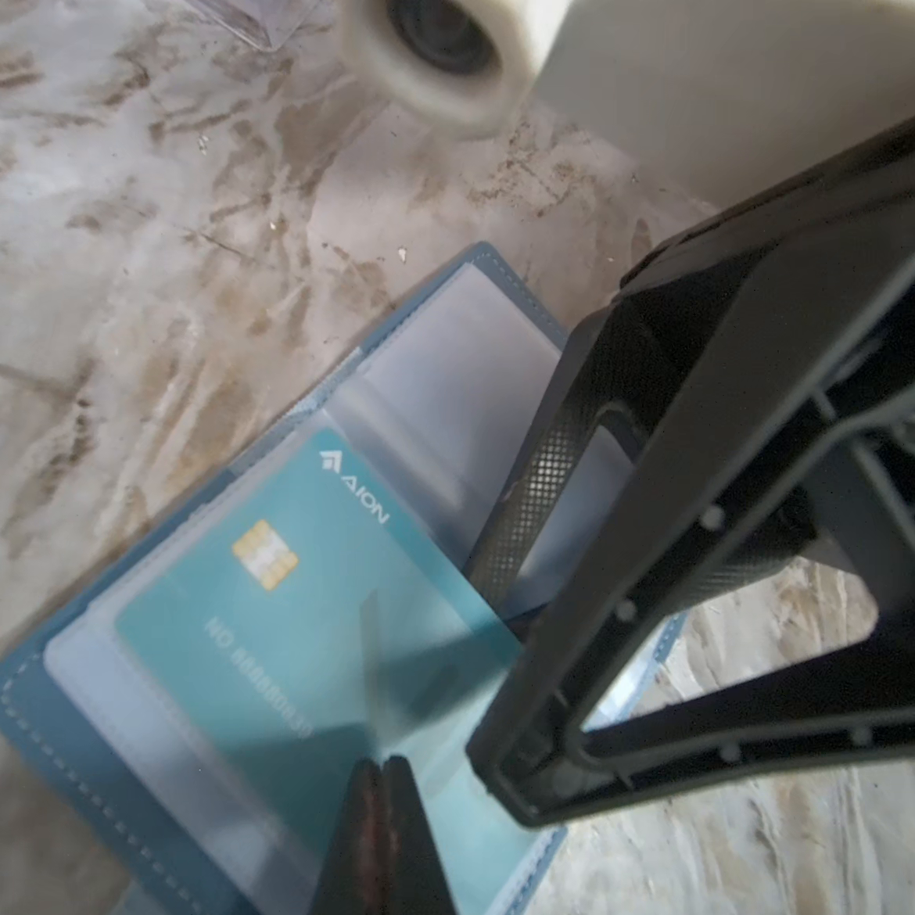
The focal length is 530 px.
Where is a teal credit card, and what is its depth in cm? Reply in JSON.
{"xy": [319, 640], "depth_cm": 10.1}
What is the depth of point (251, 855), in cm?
9.1
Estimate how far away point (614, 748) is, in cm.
7.6
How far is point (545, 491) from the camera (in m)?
0.111
